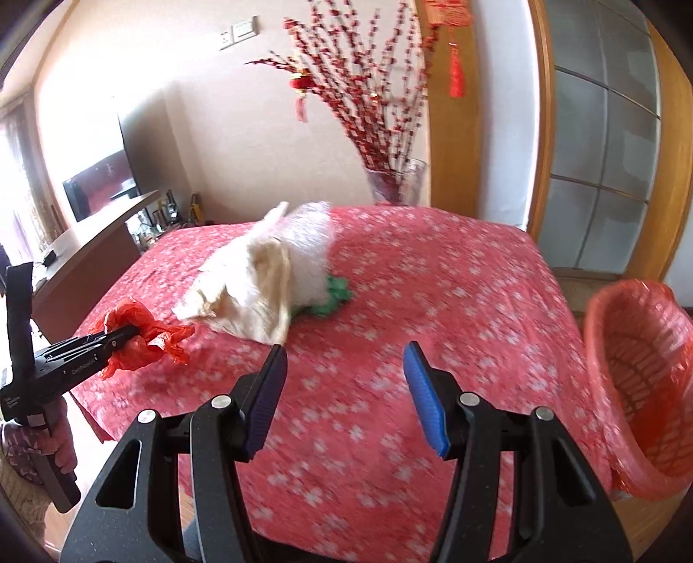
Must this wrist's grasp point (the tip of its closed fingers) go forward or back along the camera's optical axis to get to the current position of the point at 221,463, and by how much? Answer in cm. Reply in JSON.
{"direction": "back", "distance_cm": 8.0}

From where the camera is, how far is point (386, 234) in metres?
0.34

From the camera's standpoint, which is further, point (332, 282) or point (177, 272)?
point (177, 272)

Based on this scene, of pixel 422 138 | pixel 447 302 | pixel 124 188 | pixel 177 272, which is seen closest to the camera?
pixel 447 302

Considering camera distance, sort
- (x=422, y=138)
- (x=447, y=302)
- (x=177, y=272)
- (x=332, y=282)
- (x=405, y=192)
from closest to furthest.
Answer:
(x=447, y=302), (x=332, y=282), (x=177, y=272), (x=405, y=192), (x=422, y=138)

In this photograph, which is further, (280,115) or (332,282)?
(280,115)

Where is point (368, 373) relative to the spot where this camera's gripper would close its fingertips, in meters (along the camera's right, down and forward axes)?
(0.016, 0.035, 0.070)

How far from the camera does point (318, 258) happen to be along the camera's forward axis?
0.807 ft

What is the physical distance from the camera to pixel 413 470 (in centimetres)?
13.4

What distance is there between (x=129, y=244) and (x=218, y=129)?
553 mm

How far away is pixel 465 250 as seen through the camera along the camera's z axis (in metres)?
0.29

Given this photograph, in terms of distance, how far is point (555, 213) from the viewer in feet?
3.15

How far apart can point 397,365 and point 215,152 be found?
1069 mm

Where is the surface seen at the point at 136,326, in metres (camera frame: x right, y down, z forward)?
(-0.207, 0.044, 0.202)

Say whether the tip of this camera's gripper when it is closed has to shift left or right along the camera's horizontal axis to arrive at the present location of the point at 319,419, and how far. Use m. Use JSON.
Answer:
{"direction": "left", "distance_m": 0.020}

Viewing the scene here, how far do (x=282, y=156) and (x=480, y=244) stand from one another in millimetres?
794

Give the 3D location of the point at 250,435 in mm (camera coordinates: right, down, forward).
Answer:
(-28, 46, 66)

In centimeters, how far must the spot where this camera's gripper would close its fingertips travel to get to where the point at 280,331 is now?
9.8

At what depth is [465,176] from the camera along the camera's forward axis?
724 millimetres

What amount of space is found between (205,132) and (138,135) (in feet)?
1.63

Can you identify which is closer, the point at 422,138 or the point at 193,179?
the point at 422,138

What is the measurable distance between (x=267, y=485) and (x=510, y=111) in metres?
0.94

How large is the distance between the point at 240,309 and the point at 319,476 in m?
0.15

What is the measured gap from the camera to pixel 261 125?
79.3 cm

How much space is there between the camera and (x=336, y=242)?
349 mm

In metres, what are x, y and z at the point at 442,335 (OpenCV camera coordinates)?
(0.082, 0.046, 0.214)

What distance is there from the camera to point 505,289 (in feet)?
0.79
